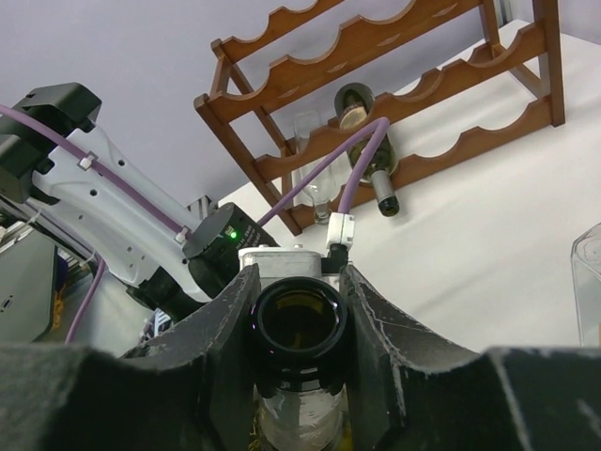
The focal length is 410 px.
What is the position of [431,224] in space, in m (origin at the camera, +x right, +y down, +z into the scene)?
(0.180, -0.002, 0.556)

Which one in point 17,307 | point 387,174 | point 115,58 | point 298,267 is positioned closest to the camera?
point 298,267

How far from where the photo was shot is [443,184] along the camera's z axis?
591 millimetres

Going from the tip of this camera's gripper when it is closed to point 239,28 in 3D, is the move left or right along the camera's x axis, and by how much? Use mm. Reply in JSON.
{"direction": "left", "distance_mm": 108}

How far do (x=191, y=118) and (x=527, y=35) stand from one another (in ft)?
1.925

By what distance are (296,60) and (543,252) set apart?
359 millimetres

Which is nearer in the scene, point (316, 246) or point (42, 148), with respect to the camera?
point (42, 148)

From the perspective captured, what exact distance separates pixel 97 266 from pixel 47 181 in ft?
2.112

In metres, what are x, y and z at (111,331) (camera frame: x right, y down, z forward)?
(-0.350, 0.196, 0.751)

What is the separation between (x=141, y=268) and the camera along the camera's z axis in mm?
533

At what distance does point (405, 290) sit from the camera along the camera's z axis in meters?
0.507

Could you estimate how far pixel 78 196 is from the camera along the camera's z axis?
325 millimetres

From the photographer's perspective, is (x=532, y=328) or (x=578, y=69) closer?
(x=532, y=328)

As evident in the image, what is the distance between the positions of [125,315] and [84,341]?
0.095 m

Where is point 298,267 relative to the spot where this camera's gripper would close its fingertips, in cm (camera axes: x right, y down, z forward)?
(-0.1, 0.4, 6.1)

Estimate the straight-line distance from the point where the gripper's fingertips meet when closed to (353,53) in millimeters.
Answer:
358

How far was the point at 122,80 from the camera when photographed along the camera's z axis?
73.4 centimetres

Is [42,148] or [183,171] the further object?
[183,171]

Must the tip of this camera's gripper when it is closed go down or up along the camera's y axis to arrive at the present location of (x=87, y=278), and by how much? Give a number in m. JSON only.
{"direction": "down", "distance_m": 0.100}

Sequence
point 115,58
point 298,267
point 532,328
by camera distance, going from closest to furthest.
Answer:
point 298,267, point 532,328, point 115,58

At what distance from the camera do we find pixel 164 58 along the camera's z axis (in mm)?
728

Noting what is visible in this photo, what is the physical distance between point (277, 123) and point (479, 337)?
0.575 m

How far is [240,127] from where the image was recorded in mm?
839

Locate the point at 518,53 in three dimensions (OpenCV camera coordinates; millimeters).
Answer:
(269, -212, 494)

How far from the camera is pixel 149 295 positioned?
564mm

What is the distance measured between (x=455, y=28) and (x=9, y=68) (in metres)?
0.827

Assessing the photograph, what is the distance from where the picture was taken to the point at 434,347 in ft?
0.247
